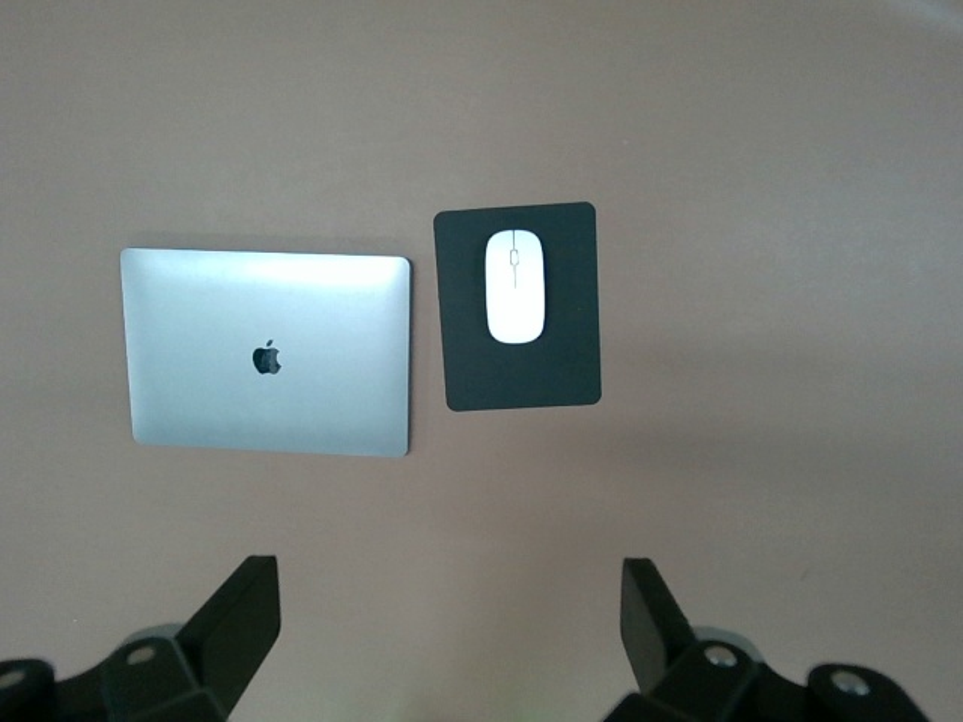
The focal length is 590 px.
how far do I still have to push forward to be even with the mouse at [513, 251]
Options: 68.2 cm | 42.3 cm | 26.3 cm
Answer:
42.3 cm
Which side would I find the mouse at [513, 251] on relative to my fingers, left or right?
Options: left | right
Answer:
right
In the wrist camera's image, what's the vertical gap between the mouse at [513, 251] and the gripper's pointing direction?
Options: up: 13.9 cm | down: 13.9 cm
Answer:
up: 13.9 cm
